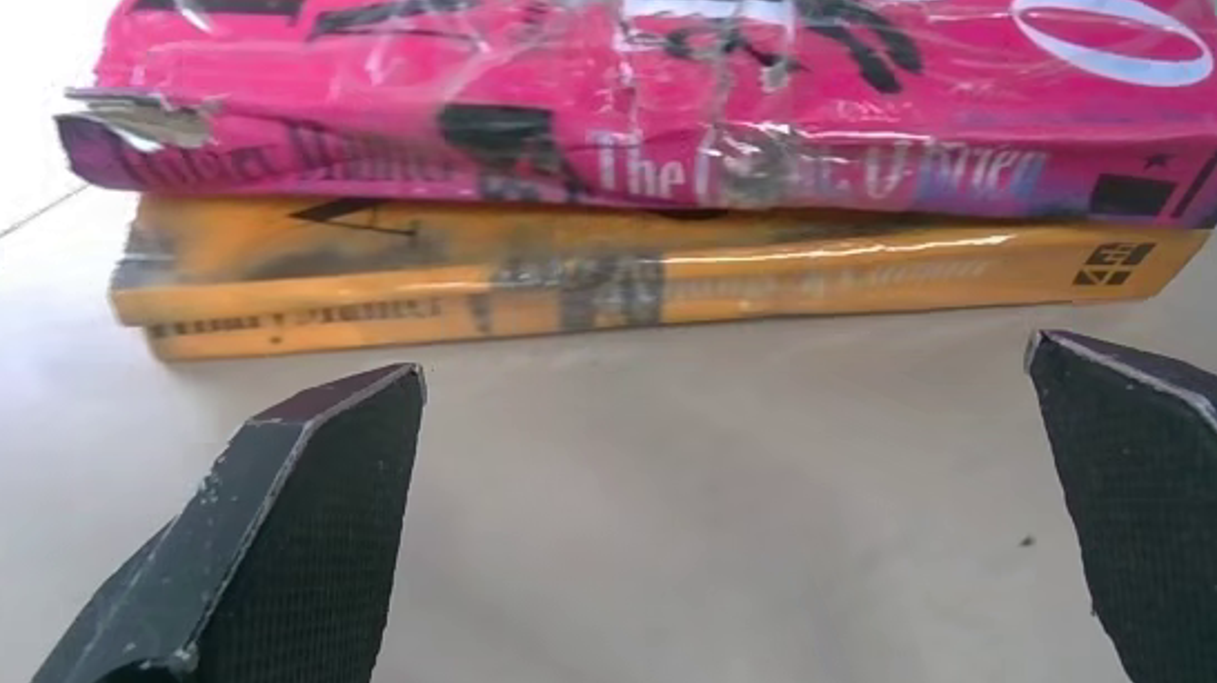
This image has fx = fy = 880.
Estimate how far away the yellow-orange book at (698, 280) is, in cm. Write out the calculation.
Physical size: about 19.6 cm
Opposite edges: (112, 280), (1171, 280)
Size in pixels = 1171 - 112 = 1059 px
Depth = focal length * physical size / size in pixels = 880 * 19.6 / 1059 = 16.3 cm
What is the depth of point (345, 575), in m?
0.08
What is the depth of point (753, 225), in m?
0.16
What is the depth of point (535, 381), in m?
0.16
